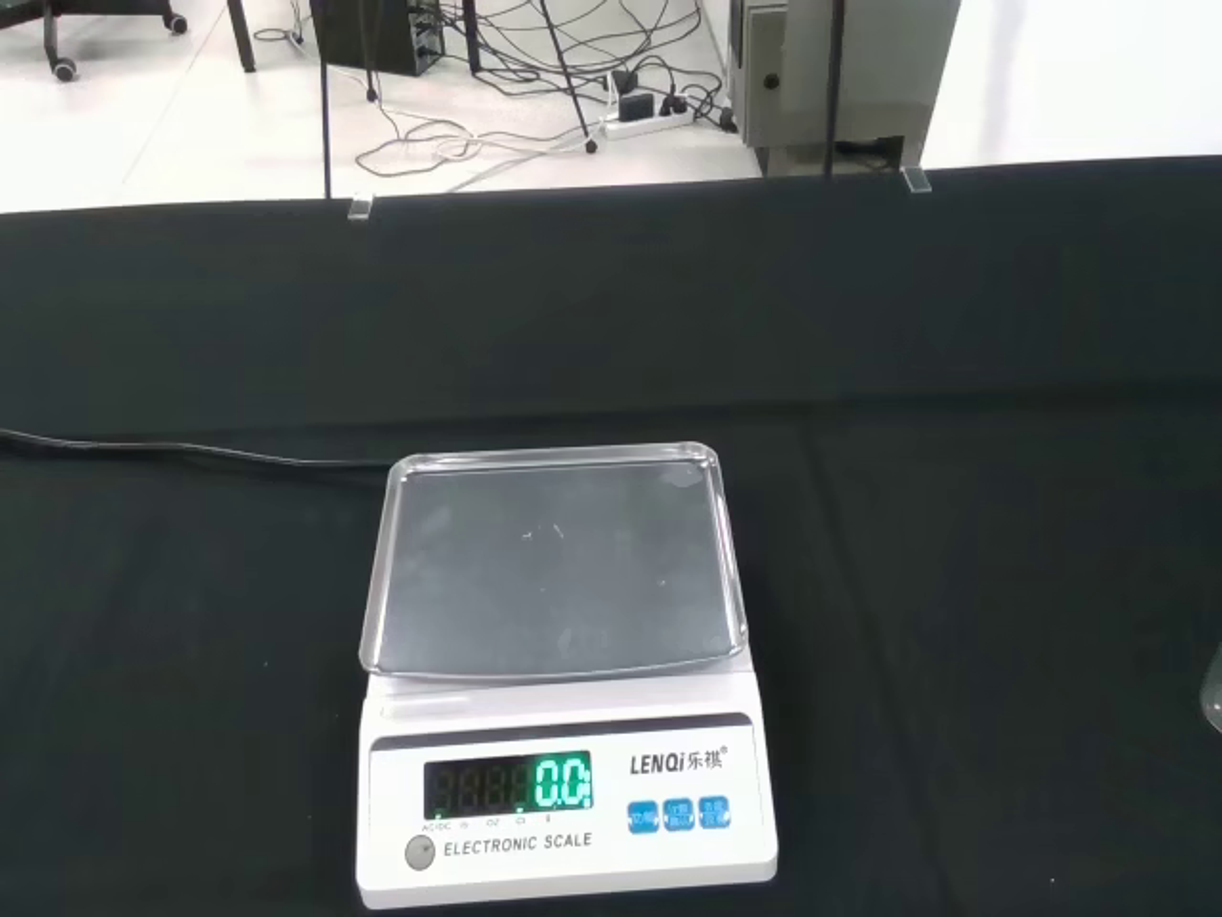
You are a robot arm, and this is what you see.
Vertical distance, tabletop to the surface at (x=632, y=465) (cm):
6.9
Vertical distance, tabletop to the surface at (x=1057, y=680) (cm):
0.0
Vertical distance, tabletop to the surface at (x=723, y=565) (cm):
6.7
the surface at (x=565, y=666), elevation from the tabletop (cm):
6.0
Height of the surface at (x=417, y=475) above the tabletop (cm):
6.8
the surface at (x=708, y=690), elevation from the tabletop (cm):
5.5
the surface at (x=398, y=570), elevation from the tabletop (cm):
6.5
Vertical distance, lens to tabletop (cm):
49.7
